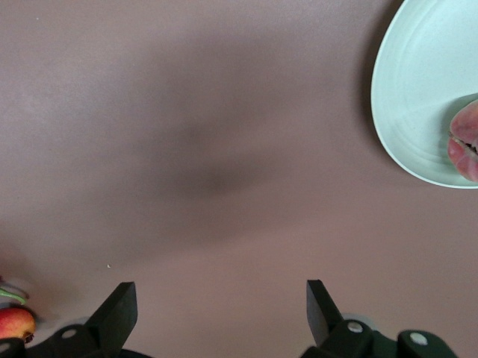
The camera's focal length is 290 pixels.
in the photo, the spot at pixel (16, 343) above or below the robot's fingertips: below
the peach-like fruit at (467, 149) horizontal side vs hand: right
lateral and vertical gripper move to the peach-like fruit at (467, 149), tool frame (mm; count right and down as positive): [217, -76]
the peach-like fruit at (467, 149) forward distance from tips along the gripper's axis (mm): 103
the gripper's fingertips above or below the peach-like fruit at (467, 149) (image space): below
